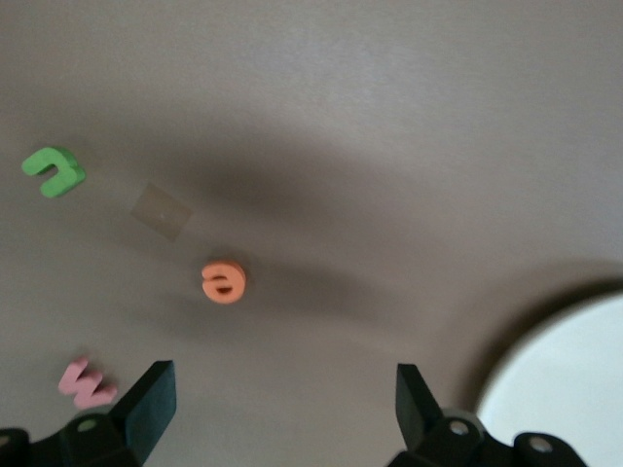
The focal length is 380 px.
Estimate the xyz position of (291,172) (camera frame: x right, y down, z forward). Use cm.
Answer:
(-1.3, -3.6, 21.5)

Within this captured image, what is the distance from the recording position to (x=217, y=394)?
256 mm

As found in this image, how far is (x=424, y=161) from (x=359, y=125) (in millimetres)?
43

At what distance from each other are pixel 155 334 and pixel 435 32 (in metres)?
0.243

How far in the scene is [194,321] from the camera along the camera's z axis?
241 mm

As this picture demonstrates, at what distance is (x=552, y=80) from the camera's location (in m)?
0.203

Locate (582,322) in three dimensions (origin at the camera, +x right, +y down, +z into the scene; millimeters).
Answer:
(170, 56, 237)

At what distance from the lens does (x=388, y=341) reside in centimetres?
24.6

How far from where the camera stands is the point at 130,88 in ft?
0.660

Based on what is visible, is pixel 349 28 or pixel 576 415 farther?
pixel 576 415

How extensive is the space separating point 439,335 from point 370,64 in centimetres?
17.1

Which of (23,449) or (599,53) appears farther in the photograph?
(599,53)

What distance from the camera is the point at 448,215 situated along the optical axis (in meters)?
0.223

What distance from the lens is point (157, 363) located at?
143mm

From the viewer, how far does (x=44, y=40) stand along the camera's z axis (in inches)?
7.66

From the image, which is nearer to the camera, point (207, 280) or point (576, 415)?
point (207, 280)

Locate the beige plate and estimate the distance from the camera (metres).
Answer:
(564,379), 0.249 metres

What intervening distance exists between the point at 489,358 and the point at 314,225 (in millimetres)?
149
